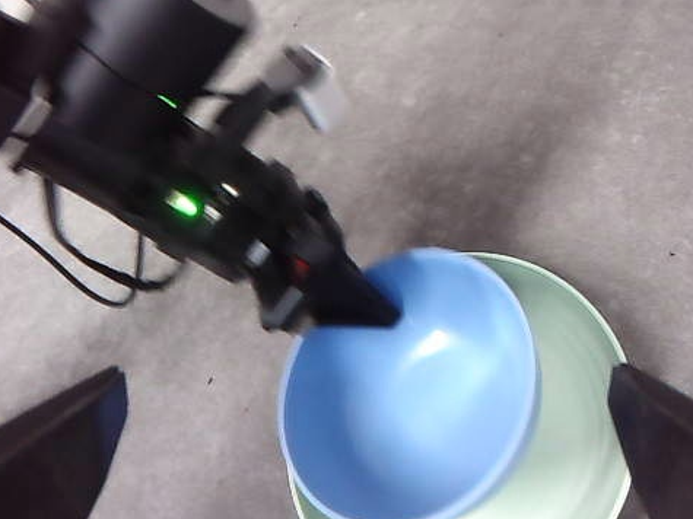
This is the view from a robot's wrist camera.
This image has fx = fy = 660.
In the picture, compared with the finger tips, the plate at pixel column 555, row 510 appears lower.
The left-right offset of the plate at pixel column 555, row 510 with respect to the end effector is 94 mm to the right.
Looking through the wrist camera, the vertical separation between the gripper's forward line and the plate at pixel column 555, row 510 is 183 mm down.
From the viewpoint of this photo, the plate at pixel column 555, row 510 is 335 mm away.
